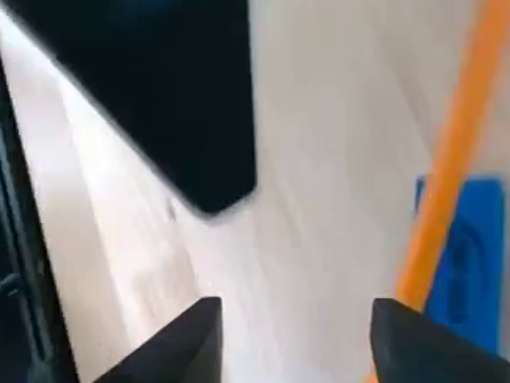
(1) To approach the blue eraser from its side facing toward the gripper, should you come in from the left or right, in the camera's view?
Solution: left
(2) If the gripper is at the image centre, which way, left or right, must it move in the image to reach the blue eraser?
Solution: right
